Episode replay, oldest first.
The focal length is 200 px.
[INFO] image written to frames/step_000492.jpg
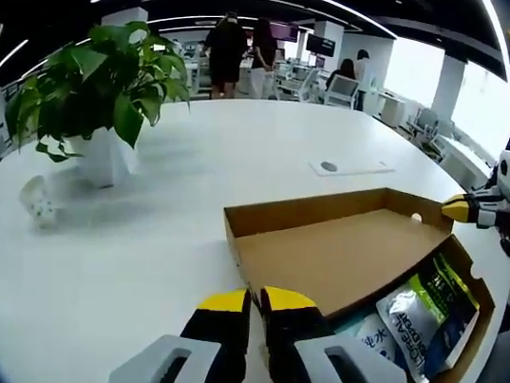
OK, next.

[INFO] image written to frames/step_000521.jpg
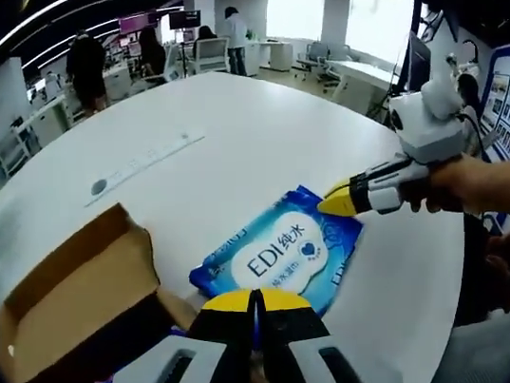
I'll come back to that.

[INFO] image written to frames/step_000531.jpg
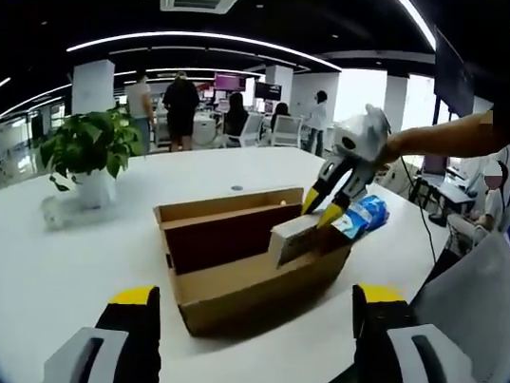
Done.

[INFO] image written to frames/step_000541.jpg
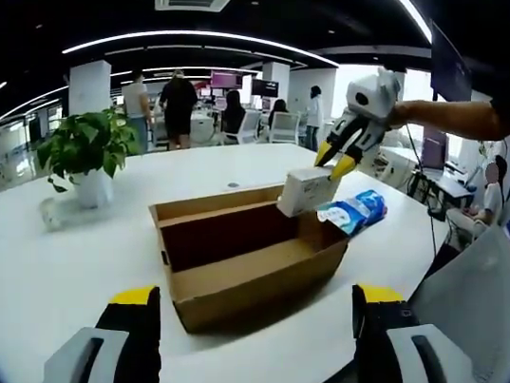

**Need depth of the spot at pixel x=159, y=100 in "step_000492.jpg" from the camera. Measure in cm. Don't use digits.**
Thirty-one centimetres.

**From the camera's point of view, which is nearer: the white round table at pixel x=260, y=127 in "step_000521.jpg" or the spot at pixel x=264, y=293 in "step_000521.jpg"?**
The spot at pixel x=264, y=293 in "step_000521.jpg".

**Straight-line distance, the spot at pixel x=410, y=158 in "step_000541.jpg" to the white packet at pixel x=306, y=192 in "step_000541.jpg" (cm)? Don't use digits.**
Two hundred thirty-three centimetres.

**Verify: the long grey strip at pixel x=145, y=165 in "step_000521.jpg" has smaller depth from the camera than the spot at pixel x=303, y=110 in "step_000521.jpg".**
Yes.

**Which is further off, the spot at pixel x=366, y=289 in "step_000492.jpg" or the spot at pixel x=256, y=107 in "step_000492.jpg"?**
The spot at pixel x=256, y=107 in "step_000492.jpg".

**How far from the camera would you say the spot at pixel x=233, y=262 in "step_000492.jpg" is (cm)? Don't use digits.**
Twenty-four centimetres.

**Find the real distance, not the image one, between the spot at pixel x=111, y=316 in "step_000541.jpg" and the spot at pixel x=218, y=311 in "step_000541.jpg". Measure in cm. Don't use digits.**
Nineteen centimetres.

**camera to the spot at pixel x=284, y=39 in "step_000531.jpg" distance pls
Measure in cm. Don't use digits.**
Four hundred centimetres.

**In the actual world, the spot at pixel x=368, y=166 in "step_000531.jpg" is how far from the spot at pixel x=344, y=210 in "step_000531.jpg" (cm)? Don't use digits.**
Eight centimetres.

